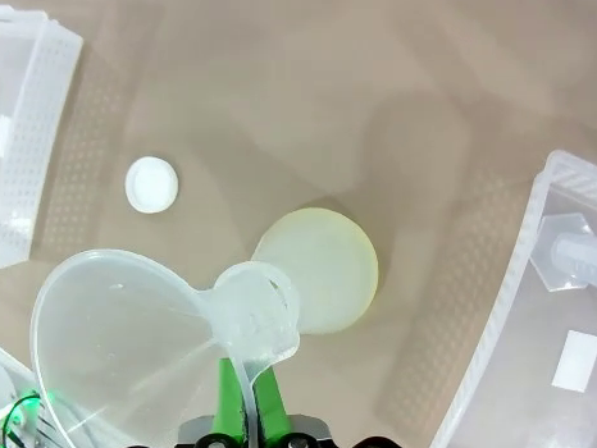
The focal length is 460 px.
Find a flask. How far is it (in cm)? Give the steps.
Position in the image: (318, 272)
Edges: (287, 214), (358, 320)
Size in pixels = √((358 - 287)² + (320 - 214)²) = 128 px
Physical size ≈ 10.7 cm
Depth = focal length × physical size / size in pixels = 460 × 10.7 / 128 = 38.5 cm
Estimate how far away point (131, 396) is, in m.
0.181
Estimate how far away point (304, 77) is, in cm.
37.3
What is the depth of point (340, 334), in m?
0.390
